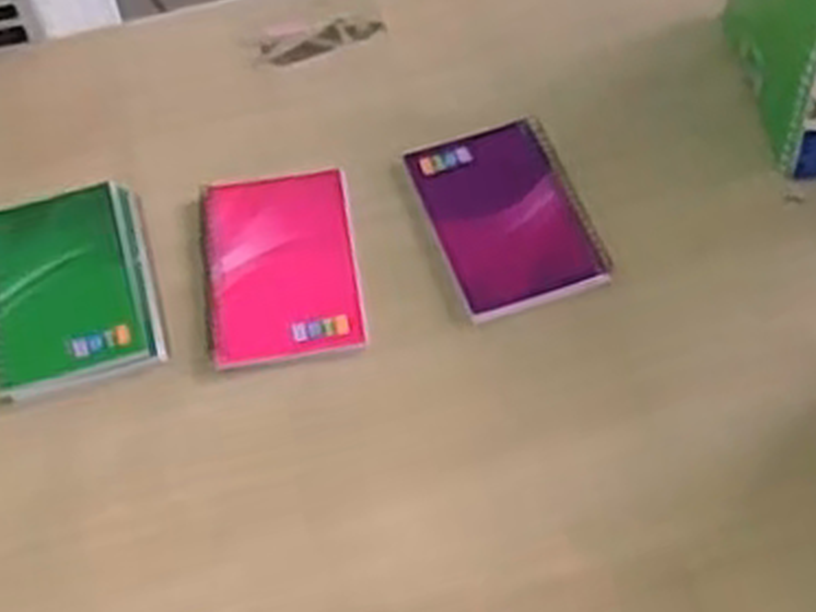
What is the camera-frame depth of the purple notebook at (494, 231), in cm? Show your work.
Edge pixels: (472, 133), (544, 302)
True size across the view ≈ 10.5 cm
Apparent size = √((544 - 472)² + (302 - 133)²) = 184 px
Focal length ≈ 1340 px
Depth = focal length × true size / apparent size = 1340 × 10.5 / 184 = 76.5 cm
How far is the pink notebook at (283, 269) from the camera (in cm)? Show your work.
Edge pixels: (267, 178), (291, 360)
True size across the view ≈ 10.3 cm
Apparent size = √((291 - 267)² + (360 - 178)²) = 184 px
Depth = focal length × true size / apparent size = 1340 × 10.3 / 184 = 75.0 cm
